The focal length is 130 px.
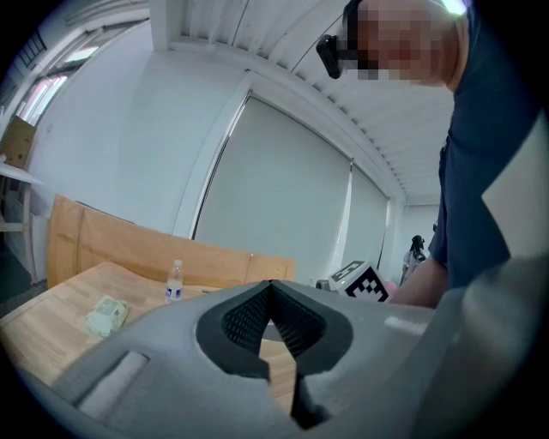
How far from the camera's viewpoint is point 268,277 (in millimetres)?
935

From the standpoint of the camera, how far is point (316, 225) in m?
1.464

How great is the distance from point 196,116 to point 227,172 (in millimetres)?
529

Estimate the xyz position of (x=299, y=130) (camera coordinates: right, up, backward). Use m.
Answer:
(0.315, 1.072, -1.385)

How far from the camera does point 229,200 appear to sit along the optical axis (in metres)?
1.041

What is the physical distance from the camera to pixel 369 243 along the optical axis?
205.3 centimetres

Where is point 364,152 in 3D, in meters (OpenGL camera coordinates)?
(1.456, 1.074, -1.707)

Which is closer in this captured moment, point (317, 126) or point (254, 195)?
point (254, 195)

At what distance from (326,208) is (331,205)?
0.373ft

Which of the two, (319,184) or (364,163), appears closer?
(319,184)

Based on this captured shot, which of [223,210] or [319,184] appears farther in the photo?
[319,184]

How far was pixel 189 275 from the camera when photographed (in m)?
0.680

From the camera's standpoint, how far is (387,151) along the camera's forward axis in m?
1.724

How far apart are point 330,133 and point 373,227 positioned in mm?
1874

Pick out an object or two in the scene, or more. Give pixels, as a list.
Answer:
- water bottle (173, 280)

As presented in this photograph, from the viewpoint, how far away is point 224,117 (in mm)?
842

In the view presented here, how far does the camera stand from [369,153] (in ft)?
5.666

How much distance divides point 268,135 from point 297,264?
4.610 ft
